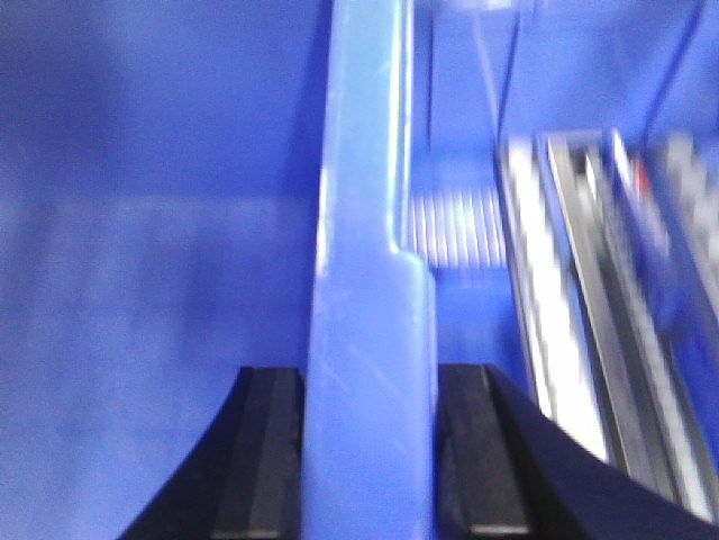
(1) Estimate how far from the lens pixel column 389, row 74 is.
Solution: Somewhere near 15 centimeters.
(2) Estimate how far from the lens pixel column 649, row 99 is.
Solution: Somewhere near 52 centimeters.
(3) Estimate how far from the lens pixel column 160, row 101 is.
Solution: Somewhere near 25 centimeters.
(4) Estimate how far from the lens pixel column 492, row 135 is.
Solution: Somewhere near 58 centimeters.
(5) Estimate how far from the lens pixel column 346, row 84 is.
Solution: Somewhere near 15 centimeters.
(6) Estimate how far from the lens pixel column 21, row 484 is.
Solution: Somewhere near 25 centimeters.
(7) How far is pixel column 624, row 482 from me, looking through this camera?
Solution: I'd estimate 7 centimeters.
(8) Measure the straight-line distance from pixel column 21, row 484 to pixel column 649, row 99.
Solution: Roughly 56 centimeters.
